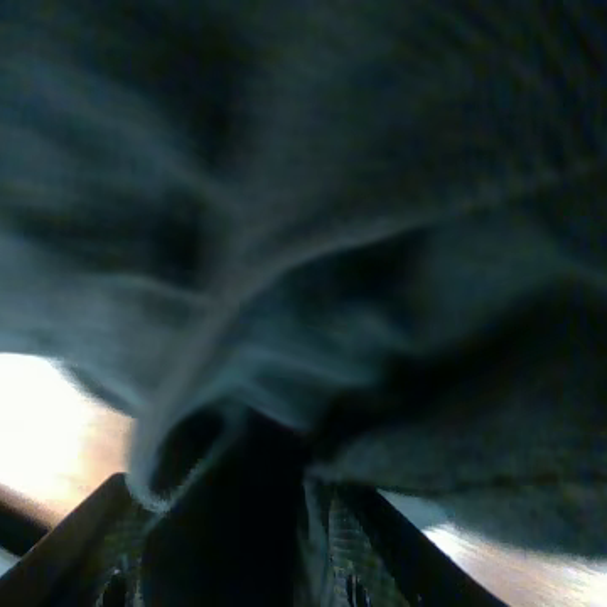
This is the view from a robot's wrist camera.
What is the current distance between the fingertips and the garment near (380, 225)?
5.9 cm
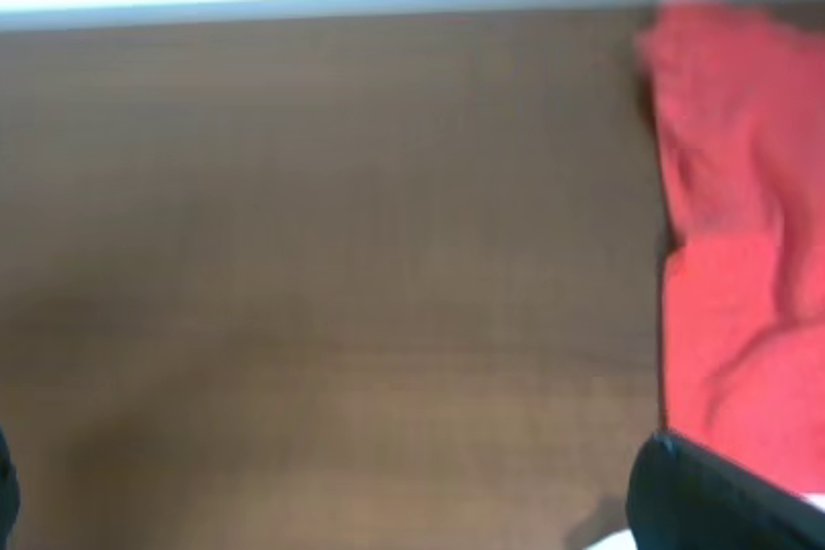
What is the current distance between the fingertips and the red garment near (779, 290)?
38.2 cm
